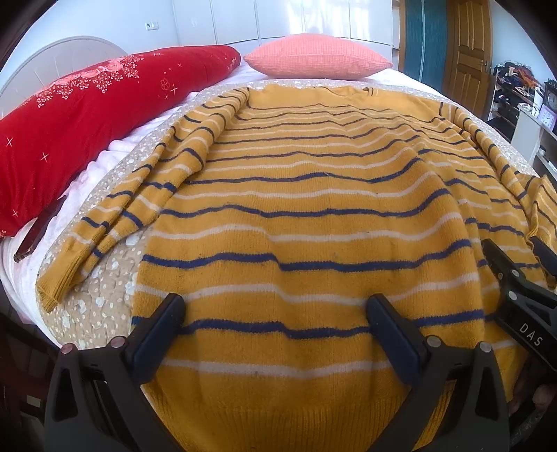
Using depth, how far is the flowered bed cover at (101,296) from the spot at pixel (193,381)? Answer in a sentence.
The 3D distance between the flowered bed cover at (101,296) and the spot at pixel (193,381) comes to 9.3cm.

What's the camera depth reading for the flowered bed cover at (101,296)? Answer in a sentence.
The range from the camera to the flowered bed cover at (101,296) is 10.8cm.

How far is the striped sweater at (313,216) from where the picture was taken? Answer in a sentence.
The depth at the striped sweater at (313,216) is 13.7cm.

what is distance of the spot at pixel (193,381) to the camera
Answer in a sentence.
The estimated depth of the spot at pixel (193,381) from the camera is 7.7cm.

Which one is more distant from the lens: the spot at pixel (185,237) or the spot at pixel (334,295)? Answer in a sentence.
Ranking the spot at pixel (185,237) and the spot at pixel (334,295) by depth, the farther comes out as the spot at pixel (185,237).

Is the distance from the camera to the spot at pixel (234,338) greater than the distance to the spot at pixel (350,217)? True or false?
false

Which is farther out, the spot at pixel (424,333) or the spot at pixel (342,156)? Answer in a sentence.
Given the spot at pixel (424,333) and the spot at pixel (342,156), the farther one from the lens is the spot at pixel (342,156).

